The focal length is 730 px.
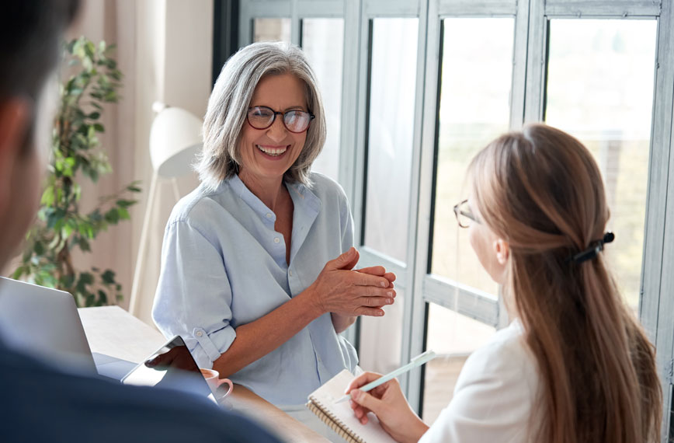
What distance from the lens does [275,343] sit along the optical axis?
1.70 metres

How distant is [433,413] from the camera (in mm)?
2771

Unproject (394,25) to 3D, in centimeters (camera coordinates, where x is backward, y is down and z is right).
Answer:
(-280, -75, 22)

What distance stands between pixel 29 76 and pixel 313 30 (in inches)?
123

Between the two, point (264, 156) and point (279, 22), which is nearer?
point (264, 156)

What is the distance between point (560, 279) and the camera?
1.06m

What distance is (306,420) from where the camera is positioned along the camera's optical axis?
68.0 inches

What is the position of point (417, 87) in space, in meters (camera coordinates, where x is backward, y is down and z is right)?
(-2.65, -0.48, 0.29)

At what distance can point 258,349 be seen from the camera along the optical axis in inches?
66.6

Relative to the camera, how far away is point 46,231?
368 centimetres

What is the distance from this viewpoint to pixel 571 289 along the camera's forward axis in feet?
3.47

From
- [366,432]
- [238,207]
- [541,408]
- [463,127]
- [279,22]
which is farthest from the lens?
[279,22]

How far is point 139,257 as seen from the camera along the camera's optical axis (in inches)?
142

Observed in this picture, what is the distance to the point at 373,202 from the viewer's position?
2988mm

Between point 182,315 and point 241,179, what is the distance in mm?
377

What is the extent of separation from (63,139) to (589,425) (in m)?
3.16

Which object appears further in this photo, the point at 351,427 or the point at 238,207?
the point at 238,207

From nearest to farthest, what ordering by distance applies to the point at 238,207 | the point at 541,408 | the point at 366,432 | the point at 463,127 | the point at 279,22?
the point at 541,408, the point at 366,432, the point at 238,207, the point at 463,127, the point at 279,22

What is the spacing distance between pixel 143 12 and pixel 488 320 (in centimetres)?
263

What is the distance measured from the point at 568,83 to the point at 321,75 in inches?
55.5

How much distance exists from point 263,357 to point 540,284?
0.88 meters

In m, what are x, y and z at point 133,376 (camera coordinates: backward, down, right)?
(-1.16, 0.24, -0.32)

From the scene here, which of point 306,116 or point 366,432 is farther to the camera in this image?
point 306,116
